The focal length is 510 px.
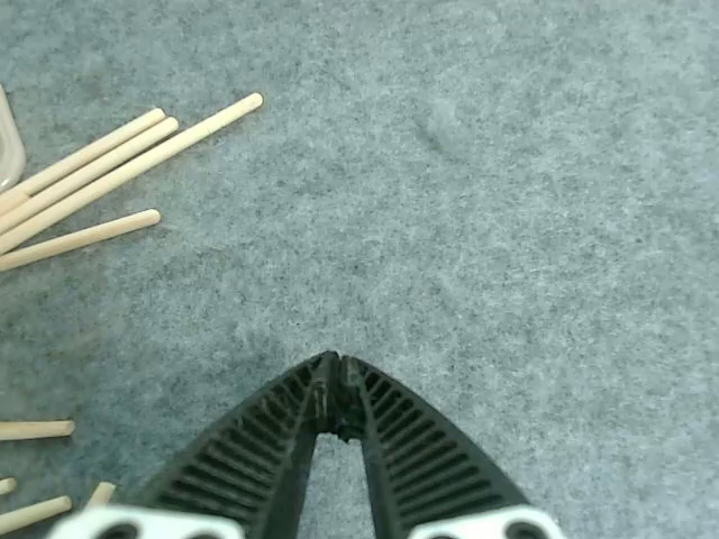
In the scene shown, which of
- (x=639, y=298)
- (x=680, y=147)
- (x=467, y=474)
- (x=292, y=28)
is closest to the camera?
(x=467, y=474)

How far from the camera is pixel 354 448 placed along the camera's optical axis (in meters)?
0.15

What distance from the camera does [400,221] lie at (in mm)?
182

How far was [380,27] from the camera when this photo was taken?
223 mm

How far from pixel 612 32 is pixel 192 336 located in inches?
8.21

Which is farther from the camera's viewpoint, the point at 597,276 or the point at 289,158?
the point at 289,158

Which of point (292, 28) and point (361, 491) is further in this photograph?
point (292, 28)

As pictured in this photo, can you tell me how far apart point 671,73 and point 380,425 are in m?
0.19

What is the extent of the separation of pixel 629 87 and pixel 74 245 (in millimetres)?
221

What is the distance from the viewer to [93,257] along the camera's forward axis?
184 mm

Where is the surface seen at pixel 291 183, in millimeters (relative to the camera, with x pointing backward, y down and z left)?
(-192, -33, 31)

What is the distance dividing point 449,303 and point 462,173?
0.171 feet

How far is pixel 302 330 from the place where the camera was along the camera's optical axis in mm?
168

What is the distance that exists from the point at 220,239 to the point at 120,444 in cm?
7.4

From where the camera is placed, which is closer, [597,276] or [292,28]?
[597,276]

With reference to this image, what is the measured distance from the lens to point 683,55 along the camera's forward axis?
208 millimetres

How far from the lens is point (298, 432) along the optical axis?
96 millimetres

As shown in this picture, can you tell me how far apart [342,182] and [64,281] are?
0.10 m

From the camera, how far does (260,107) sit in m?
0.21

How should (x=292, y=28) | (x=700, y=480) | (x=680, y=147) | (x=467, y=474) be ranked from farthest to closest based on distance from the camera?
(x=292, y=28) → (x=680, y=147) → (x=700, y=480) → (x=467, y=474)

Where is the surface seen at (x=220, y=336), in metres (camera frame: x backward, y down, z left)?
(-0.169, 0.022, 0.051)

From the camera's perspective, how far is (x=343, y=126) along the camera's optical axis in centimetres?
20.2

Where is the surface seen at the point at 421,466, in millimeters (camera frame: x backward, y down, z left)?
(-89, 35, -9)
